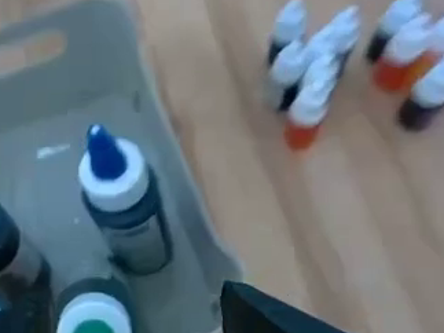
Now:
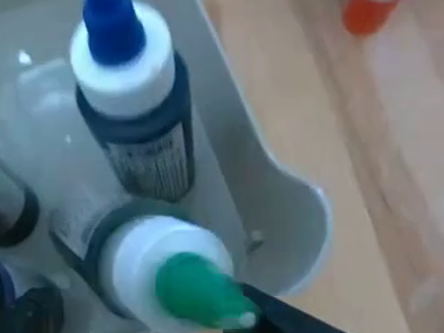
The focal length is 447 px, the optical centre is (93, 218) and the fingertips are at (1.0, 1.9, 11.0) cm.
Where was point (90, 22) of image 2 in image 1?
[91, 153]
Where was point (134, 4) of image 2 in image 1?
[119, 143]
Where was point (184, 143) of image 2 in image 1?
[160, 229]
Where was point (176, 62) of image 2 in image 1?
[150, 176]
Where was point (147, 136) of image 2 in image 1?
[130, 224]
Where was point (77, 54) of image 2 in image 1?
[83, 170]
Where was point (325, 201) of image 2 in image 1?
[242, 271]
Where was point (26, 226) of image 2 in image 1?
[41, 288]
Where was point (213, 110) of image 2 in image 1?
[184, 205]
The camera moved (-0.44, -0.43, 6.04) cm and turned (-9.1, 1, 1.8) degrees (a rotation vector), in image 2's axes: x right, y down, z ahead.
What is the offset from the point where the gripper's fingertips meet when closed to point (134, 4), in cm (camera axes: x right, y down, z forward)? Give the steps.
Same point in image 1: (119, 143)
Lens distortion: small
With the camera's turn undone = (119, 143) rotated by (9.1, -1, -1.8) degrees = (108, 67)
Parallax in y = 67 - 4 = 63 px
Pixels from centre = 67 - 218 = -151 px
Depth = (focal length * move down - pixels from centre * move ahead) / parallax = (447 * (-0.43) - (-151) * 6.04) / 63 = (-192.21 - (-912.04)) / 63 = 719.83 / 63 = 11.4 cm
Right of the camera = (x - centre x) * depth / focal length = (134 - 93) * 11.4 / 447 = 1.0 cm
Down from the camera = (y - centre y) * depth / focal length = (4 - 218) * 11.4 / 447 = -5.5 cm
Offset = (right, down, depth) - fingertips = (1.0, -5.5, 11.4) - (1.0, 1.9, 11.0) = (0.0, -7.4, 0.4) cm
Between the fingers? no
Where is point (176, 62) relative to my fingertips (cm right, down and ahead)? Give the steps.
Same point in image 1: (150, 176)
Lens distortion: small
With the camera's turn undone = (150, 176) rotated by (9.1, -1, -1.8) degrees = (141, 101)
Parallax in y = 101 - 62 = 39 px
Pixels from centre = 101 - 218 = -117 px
Depth = (focal length * move down - pixels from centre * move ahead) / parallax = (447 * (-0.43) - (-117) * 6.04) / 39 = (-192.21 - (-706.68)) / 39 = 514.47 / 39 = 13.2 cm
Right of the camera = (x - centre x) * depth / focal length = (176 - 93) * 13.2 / 447 = 2.5 cm
Down from the camera = (y - centre y) * depth / focal length = (62 - 218) * 13.2 / 447 = -4.6 cm
Offset = (right, down, depth) - fingertips = (2.5, -4.6, 13.2) - (1.0, 1.9, 11.0) = (1.5, -6.5, 2.2) cm
Between the fingers? no
